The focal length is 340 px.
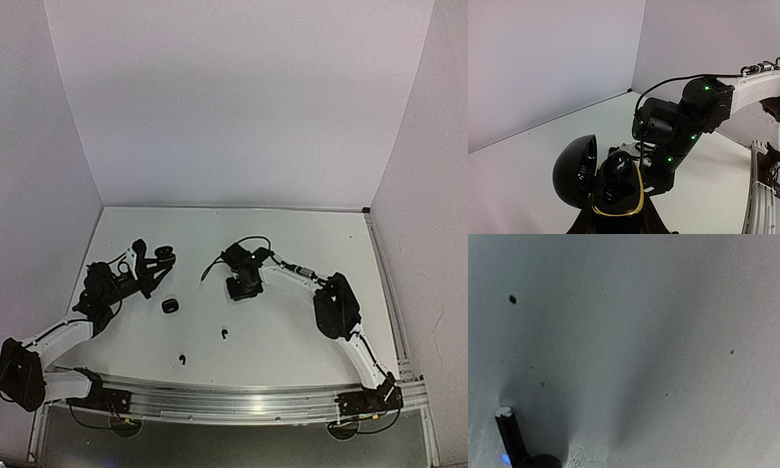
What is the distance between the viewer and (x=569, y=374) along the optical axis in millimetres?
96

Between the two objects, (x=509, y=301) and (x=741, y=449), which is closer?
(x=509, y=301)

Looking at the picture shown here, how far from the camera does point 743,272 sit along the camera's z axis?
3.54 inches

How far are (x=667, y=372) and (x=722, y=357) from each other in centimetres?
1.7

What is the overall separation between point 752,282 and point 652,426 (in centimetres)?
5.1

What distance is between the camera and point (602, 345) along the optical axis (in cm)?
9.4

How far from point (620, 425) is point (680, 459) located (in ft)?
0.08

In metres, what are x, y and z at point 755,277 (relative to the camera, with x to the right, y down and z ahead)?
(0.038, -0.020, 0.091)

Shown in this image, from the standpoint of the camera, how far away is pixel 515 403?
98 millimetres

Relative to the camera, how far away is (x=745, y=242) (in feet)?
0.29

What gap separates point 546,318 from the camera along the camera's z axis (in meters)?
0.09

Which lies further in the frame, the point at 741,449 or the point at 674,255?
the point at 741,449

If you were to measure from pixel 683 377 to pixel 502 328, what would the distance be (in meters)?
0.05

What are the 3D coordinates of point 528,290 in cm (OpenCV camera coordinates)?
(-2.6, -1.6, 8.7)

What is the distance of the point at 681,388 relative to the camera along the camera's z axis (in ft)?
0.33

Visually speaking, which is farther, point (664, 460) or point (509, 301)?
point (664, 460)

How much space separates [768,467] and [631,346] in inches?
2.78

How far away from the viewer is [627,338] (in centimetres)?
9.3

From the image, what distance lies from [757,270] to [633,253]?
36mm

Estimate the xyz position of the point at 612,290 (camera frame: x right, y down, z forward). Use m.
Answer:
(-0.003, -0.016, 0.089)

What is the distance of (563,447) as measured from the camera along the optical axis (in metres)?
0.10
